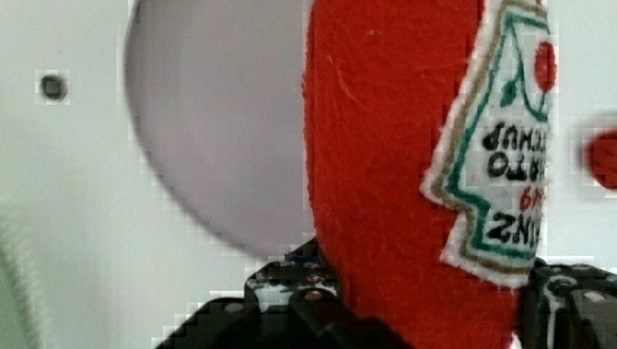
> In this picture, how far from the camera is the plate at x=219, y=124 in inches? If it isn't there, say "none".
11.3 inches.
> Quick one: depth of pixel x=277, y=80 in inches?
11.2 inches.
